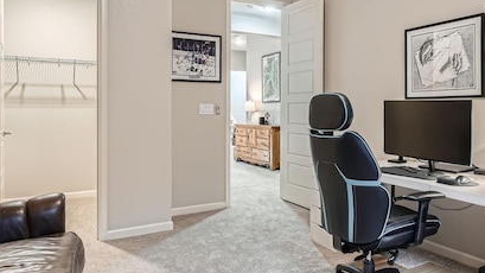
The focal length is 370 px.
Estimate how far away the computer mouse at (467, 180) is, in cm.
224.3
